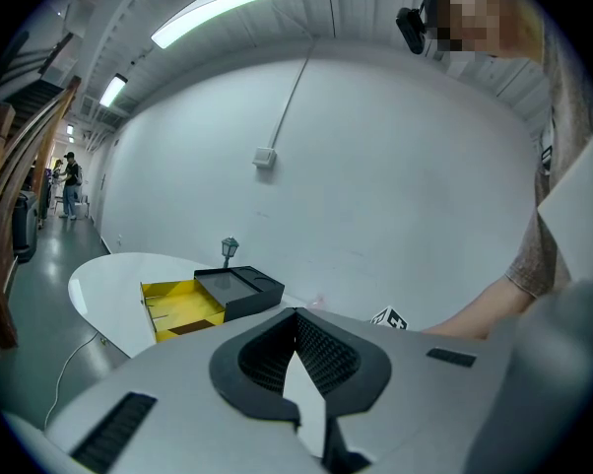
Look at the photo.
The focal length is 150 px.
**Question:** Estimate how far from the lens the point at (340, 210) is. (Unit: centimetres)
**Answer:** About 59.5 cm.

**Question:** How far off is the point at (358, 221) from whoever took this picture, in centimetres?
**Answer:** Roughly 57.9 cm.

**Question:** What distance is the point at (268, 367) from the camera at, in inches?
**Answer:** Approximately 2.7 in.

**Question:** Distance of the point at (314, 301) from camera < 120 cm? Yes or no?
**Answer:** Yes.

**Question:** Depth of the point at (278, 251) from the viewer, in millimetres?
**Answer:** I'd estimate 655 mm.

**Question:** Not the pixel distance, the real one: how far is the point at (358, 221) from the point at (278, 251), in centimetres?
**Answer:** Roughly 36.5 cm in a straight line.

